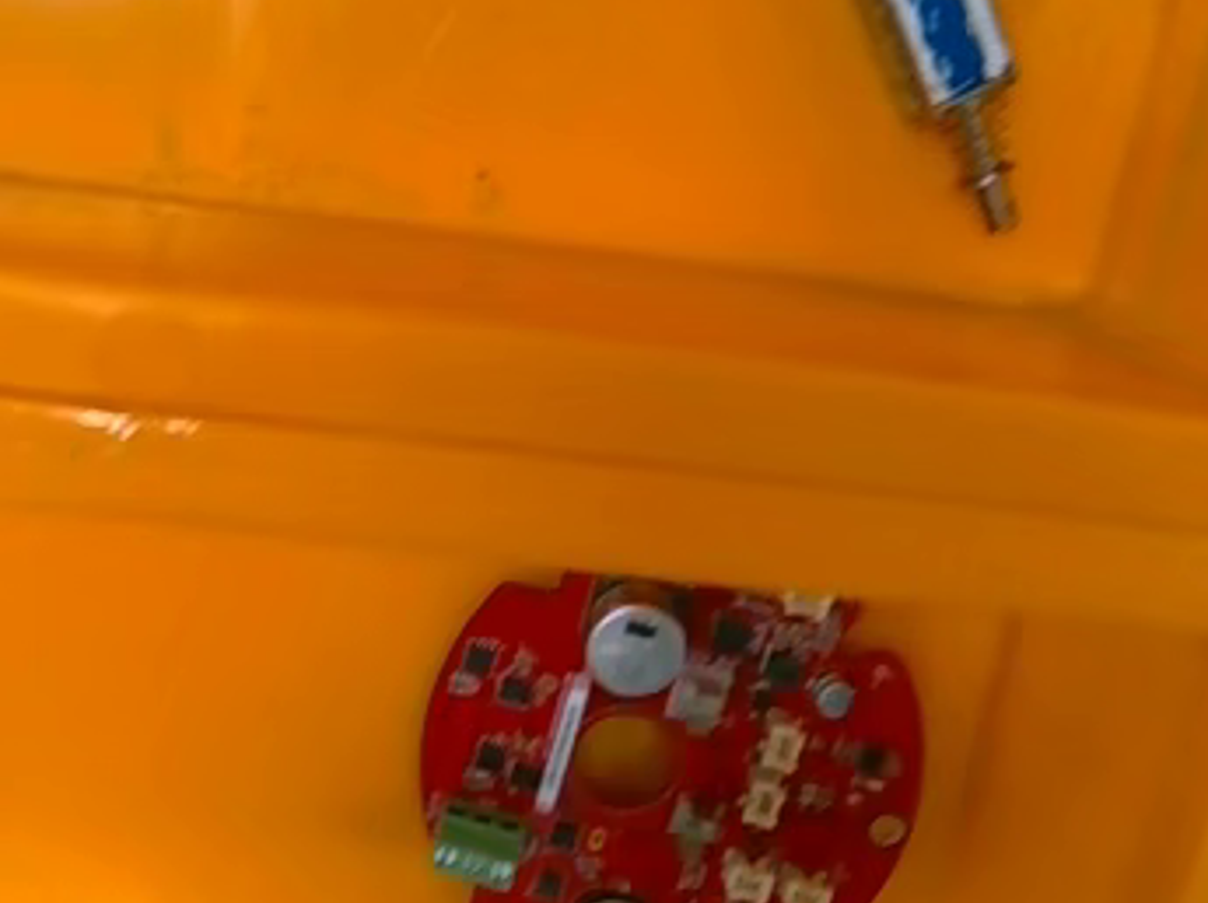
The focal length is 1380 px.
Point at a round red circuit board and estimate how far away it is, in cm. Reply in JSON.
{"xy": [779, 782], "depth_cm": 25.0}
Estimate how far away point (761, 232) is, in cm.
23.3
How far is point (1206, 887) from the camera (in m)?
0.204
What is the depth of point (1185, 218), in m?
0.222
